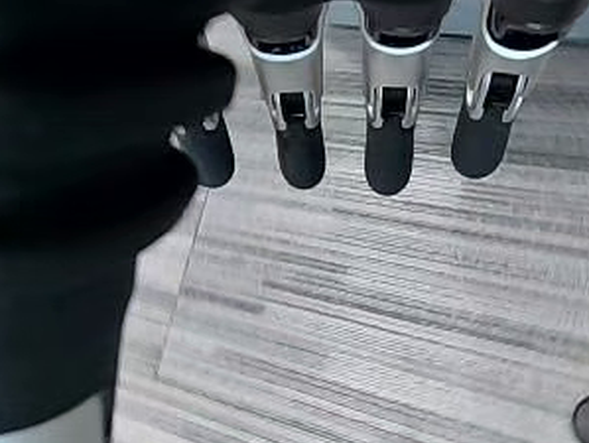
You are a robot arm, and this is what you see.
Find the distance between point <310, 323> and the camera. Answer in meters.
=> 0.654
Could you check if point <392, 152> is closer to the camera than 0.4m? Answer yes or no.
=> Yes.
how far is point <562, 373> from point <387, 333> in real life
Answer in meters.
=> 0.171
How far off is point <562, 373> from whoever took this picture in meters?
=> 0.527
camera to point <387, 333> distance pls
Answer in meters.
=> 0.613
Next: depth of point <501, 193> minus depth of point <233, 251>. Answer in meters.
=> -0.124
